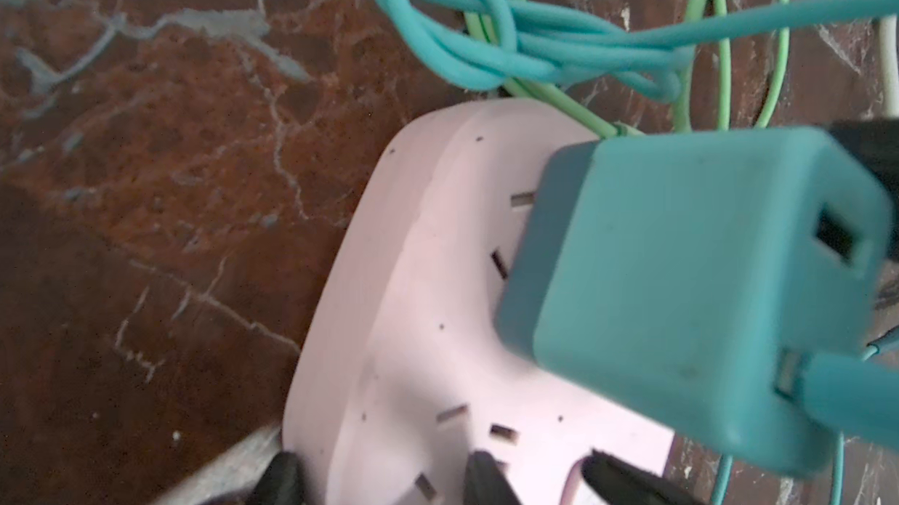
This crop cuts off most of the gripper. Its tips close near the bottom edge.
- For a straight-on approach to the teal-corded plug at (703, 248), what lateral and vertical repositioning does the gripper need first?
1) left by 4.3 centimeters / down by 5.4 centimeters 2) left by 4.3 centimeters / up by 5.4 centimeters 3) right by 4.3 centimeters / down by 5.4 centimeters 4) right by 4.3 centimeters / up by 5.4 centimeters
- 4
- Could you estimate how far the teal-corded plug at (703, 248) is from the camera?
1) 6.4 centimeters 2) 3.2 centimeters
- 1
